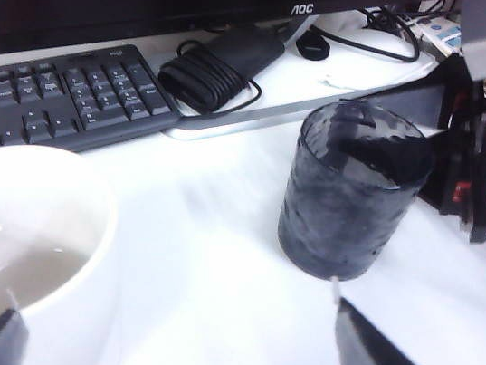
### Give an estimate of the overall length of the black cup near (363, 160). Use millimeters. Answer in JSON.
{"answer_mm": 117}

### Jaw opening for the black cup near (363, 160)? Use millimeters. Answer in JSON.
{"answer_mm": 65}

